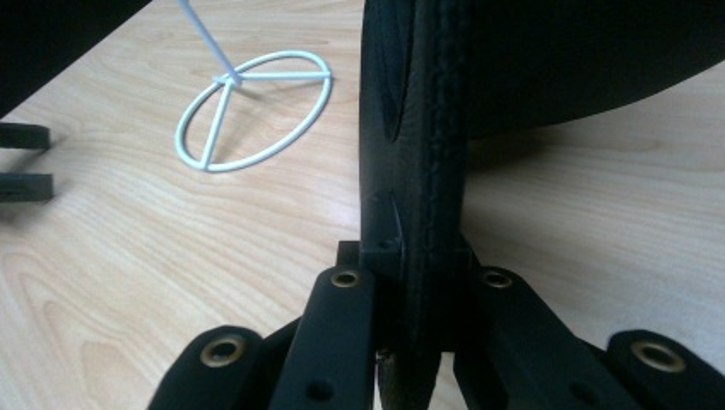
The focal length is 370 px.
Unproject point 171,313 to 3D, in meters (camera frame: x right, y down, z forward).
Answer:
(-0.105, 0.061, 0.205)

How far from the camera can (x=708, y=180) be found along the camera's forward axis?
16.0cm

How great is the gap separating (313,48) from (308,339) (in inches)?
12.48

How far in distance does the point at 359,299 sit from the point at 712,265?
153 millimetres

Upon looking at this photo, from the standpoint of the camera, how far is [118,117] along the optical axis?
0.370 metres

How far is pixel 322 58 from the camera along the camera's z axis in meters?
0.314

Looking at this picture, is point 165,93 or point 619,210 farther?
point 165,93

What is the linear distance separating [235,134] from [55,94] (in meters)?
0.344

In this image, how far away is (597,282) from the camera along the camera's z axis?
5.89 inches

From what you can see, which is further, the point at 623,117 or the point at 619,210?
the point at 623,117

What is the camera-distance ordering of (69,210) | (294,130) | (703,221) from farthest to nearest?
(69,210), (294,130), (703,221)

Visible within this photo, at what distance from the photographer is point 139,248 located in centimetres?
24.5

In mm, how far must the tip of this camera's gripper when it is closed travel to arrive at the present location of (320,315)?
53

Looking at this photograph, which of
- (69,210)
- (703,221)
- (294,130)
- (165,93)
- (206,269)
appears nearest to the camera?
(703,221)

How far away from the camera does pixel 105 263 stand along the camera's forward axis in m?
0.246

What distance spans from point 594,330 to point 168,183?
27.9 centimetres

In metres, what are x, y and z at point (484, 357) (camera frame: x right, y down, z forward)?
(0.022, 0.028, 0.067)

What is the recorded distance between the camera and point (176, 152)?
0.981ft

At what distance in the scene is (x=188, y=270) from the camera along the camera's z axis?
22.0 cm

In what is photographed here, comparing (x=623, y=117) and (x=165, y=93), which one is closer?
(x=623, y=117)

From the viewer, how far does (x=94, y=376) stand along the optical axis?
0.645ft

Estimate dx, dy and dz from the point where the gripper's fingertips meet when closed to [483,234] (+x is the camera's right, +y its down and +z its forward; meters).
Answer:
(0.049, 0.008, 0.065)

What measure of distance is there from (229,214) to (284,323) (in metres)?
0.090

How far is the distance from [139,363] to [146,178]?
0.502ft

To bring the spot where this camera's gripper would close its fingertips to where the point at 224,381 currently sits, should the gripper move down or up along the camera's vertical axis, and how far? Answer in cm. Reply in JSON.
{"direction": "down", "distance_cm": 1.8}

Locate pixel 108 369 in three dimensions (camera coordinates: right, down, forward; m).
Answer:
(-0.135, 0.088, 0.197)

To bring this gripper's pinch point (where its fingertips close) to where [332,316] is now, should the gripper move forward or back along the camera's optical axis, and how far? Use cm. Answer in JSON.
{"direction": "back", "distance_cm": 4.9}
